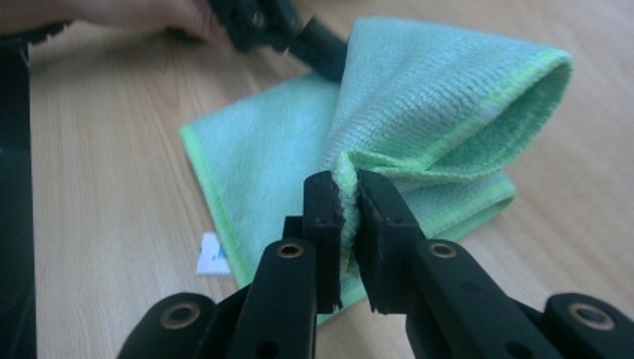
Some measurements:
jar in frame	No
sensor-to-pixel 38,93 distance (centimetres)	24.7
pixel 210,343 camera range (centimetres)	5.3
estimated depth of the cloth @ 440,96 (centimetres)	9.0
